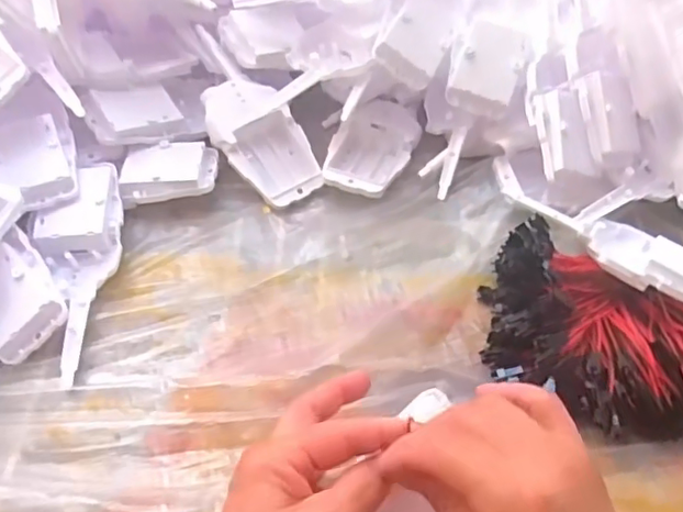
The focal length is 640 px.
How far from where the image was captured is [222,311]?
424 mm

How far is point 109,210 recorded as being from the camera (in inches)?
17.42

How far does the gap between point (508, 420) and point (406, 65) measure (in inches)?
11.47

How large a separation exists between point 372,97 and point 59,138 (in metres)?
0.246

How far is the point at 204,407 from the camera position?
1.254ft

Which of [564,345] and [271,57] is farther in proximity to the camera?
[271,57]

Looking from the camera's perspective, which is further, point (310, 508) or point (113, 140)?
point (113, 140)

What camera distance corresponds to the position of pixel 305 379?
37.8 centimetres

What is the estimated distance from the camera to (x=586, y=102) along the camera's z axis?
0.452m

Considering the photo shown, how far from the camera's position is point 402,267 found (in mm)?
451

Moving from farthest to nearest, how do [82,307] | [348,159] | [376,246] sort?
1. [348,159]
2. [376,246]
3. [82,307]

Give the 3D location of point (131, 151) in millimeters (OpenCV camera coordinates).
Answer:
(-159, -79, 486)

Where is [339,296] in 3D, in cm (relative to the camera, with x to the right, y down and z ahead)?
(-0.1, 2.7, 43.4)

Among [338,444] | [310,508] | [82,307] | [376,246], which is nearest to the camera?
[310,508]

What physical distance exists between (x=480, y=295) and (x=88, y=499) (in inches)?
10.54

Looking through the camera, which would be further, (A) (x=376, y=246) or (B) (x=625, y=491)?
(A) (x=376, y=246)

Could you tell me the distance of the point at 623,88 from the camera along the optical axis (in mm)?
470

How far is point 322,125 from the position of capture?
0.534 metres

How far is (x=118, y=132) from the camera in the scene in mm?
469

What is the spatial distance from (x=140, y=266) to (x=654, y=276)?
13.26 inches

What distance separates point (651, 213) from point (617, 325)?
4.73 inches

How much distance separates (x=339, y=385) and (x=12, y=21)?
0.333 m

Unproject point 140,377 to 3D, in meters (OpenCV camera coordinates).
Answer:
(-0.123, 0.074, 0.392)
